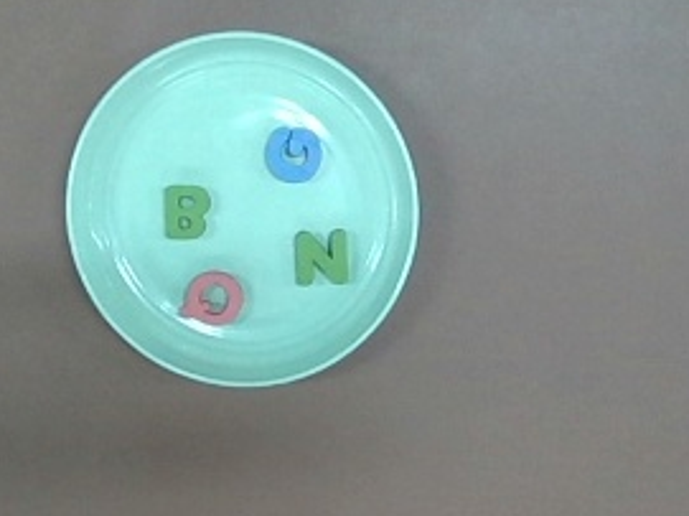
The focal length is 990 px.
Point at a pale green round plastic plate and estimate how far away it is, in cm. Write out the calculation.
Pixel: (242, 273)
Endpoints: (67, 209), (418, 209)
Apparent size = 418 - 67 = 351 px
True size ≈ 19.8 cm
Distance from the camera = focal length * true size / apparent size = 990 * 19.8 / 351 = 55.8 cm
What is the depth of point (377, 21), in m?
0.552
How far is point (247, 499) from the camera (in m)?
0.622
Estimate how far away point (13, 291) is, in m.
0.589
